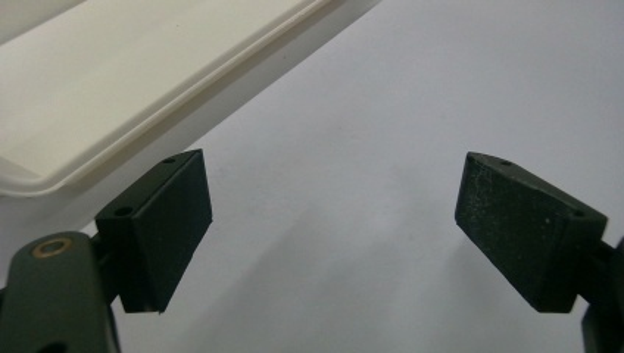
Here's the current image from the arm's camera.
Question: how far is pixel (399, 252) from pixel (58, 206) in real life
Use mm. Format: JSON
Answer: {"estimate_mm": 161}

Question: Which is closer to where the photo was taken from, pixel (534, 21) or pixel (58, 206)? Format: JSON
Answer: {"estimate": "pixel (58, 206)"}

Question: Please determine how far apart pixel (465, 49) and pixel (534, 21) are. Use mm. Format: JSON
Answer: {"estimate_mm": 49}

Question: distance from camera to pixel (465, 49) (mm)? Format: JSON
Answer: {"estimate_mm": 181}

